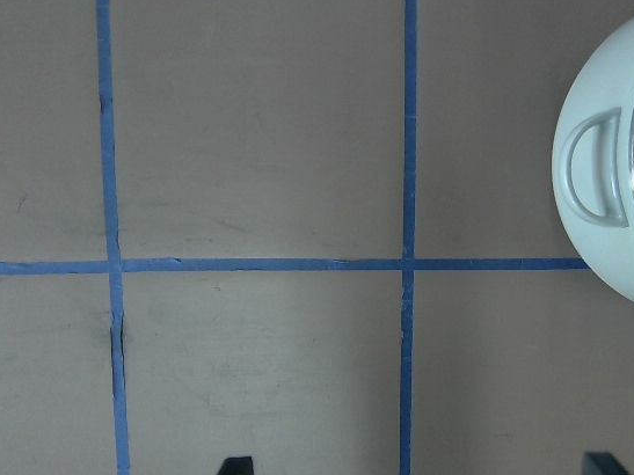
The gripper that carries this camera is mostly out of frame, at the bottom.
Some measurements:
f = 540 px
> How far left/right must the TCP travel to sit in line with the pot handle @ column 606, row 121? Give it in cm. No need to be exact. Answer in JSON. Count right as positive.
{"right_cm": 13}
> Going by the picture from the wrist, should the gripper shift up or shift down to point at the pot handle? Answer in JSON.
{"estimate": "up"}
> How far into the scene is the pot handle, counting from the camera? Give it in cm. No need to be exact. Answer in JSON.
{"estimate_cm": 33}
